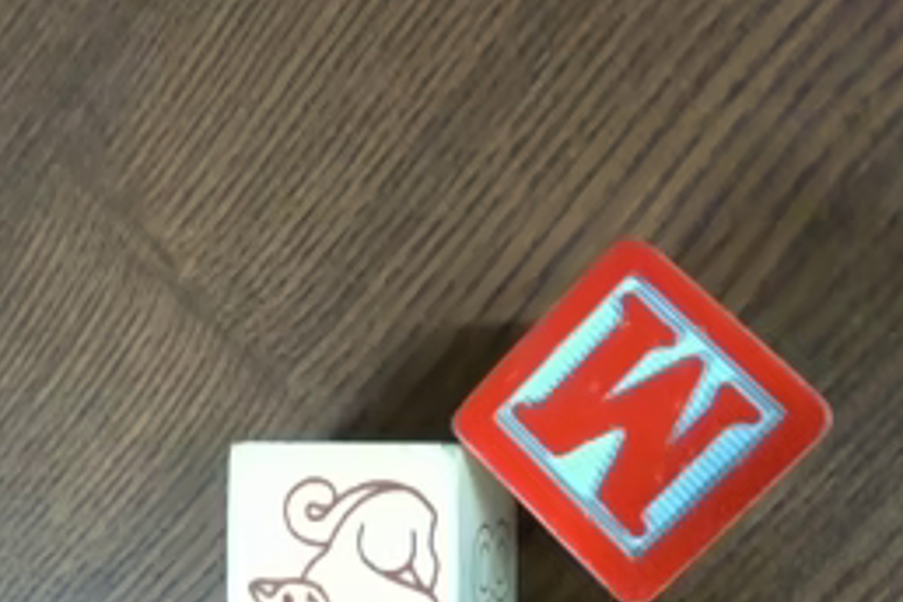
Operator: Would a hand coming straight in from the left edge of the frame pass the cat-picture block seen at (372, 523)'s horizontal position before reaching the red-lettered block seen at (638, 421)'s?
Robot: yes
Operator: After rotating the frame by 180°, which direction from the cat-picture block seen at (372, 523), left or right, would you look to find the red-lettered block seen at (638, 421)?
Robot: left
